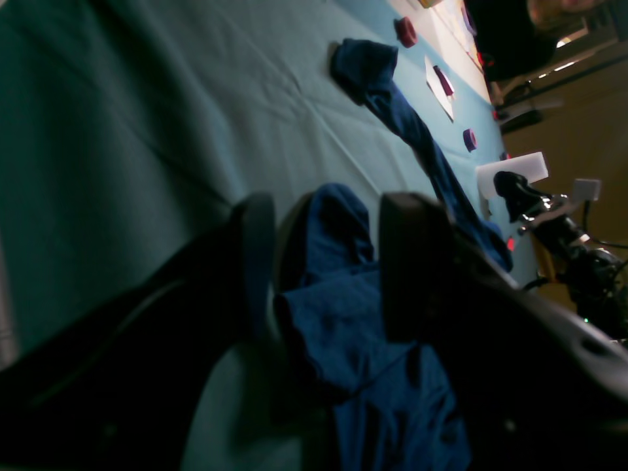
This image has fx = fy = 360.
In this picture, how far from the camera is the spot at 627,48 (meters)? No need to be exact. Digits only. 2.45
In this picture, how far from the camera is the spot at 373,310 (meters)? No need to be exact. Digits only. 0.28
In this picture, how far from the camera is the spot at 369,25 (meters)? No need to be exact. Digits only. 0.48
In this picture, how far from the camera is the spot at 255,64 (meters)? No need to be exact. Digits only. 0.28
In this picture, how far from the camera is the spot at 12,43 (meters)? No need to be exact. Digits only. 0.16
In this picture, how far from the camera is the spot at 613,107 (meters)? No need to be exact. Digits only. 2.50
